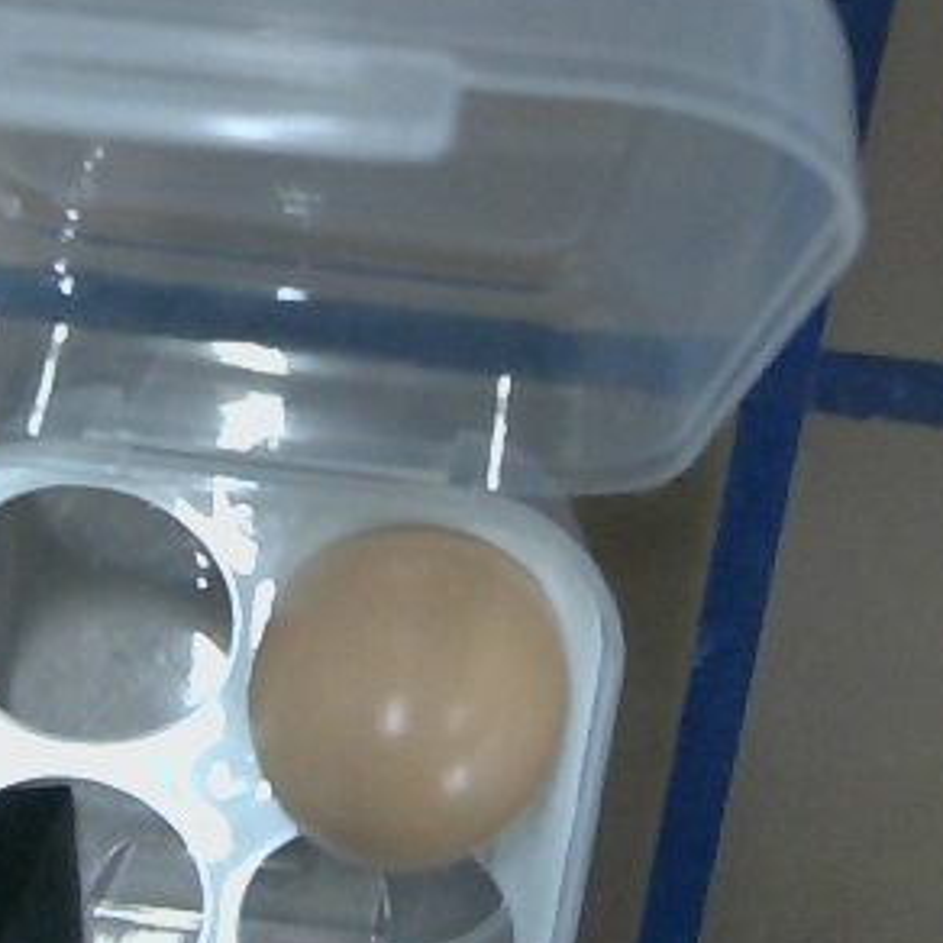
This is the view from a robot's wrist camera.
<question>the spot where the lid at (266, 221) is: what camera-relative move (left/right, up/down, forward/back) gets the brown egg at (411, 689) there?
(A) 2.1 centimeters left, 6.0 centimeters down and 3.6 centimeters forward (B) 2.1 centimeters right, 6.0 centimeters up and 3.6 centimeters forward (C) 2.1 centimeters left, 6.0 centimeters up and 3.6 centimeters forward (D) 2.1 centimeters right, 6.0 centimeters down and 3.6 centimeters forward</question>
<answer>(C)</answer>
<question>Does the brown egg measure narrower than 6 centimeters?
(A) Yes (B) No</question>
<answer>(A)</answer>
